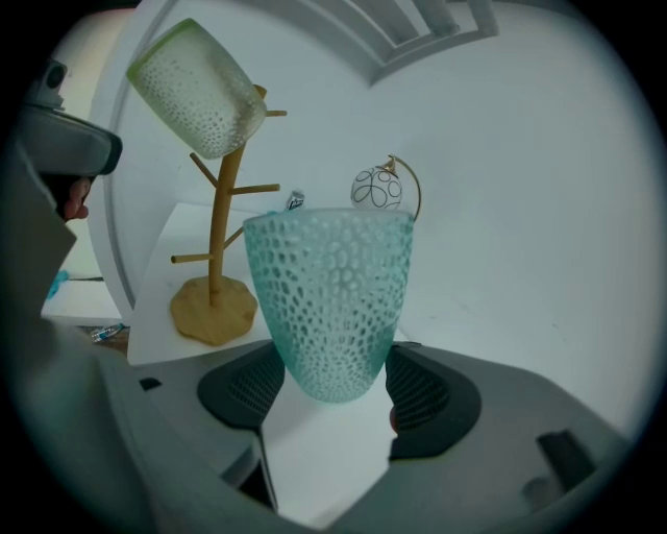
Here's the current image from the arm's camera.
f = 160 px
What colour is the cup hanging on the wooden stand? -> It is a pale, whitish green.
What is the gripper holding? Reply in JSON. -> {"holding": "light blue textured cup"}
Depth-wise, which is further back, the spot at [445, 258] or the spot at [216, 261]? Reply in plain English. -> Farther: the spot at [445, 258]
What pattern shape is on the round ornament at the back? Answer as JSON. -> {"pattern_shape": "loops"}
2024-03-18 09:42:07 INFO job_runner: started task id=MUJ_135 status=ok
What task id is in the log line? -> MUJ_135
